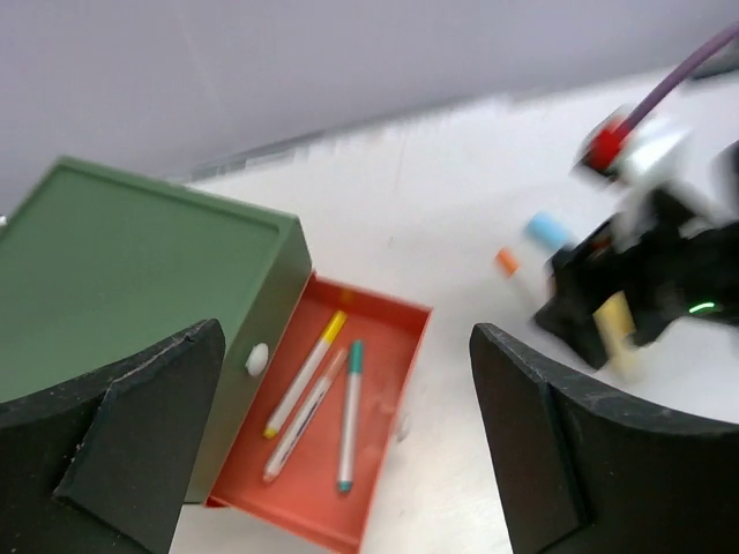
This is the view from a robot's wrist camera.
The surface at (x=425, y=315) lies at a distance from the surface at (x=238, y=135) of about 407 millimetres.
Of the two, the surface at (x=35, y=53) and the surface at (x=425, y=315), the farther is the surface at (x=35, y=53).
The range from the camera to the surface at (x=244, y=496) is 355 millimetres.
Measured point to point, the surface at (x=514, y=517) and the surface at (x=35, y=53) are 598 millimetres apart.
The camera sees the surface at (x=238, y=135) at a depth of 623 millimetres.
